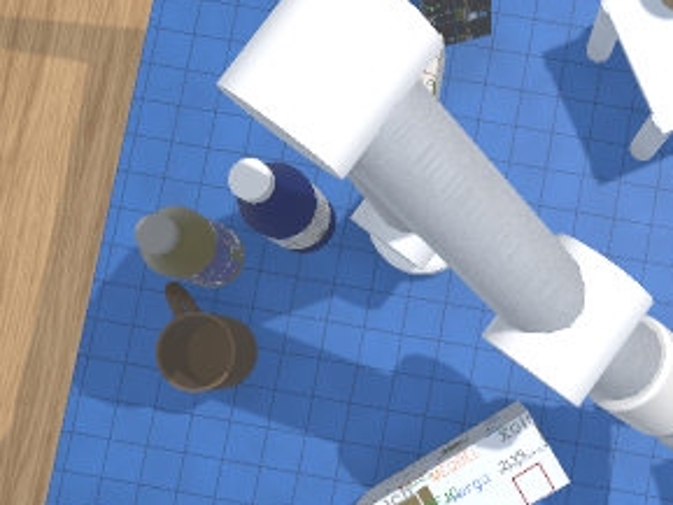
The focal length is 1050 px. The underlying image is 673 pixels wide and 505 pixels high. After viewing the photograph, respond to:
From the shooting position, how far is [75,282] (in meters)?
1.833

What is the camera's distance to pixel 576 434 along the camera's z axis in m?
0.941

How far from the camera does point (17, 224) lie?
6.092 feet

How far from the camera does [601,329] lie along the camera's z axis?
60.9 cm

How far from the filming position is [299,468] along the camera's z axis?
97.3 cm

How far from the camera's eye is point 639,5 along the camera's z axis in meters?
0.840

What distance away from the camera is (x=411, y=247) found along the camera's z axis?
0.833 meters

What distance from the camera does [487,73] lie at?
987 millimetres

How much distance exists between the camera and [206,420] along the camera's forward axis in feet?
3.246
